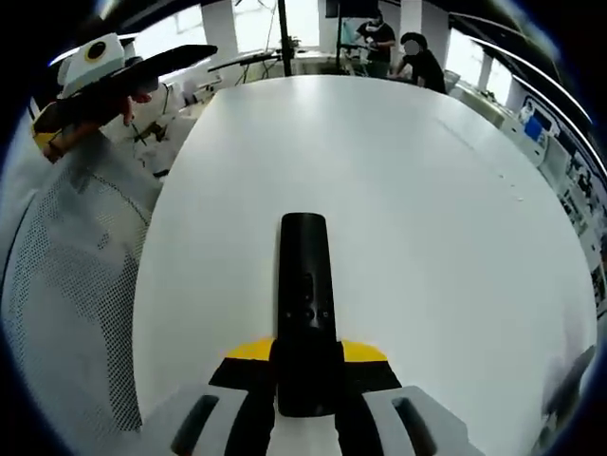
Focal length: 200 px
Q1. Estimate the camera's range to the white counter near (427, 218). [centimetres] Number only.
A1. 17.9

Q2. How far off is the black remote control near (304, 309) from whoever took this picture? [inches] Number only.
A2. 4.5

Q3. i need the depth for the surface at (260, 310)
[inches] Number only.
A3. 5.4

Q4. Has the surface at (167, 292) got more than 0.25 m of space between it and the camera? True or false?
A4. False

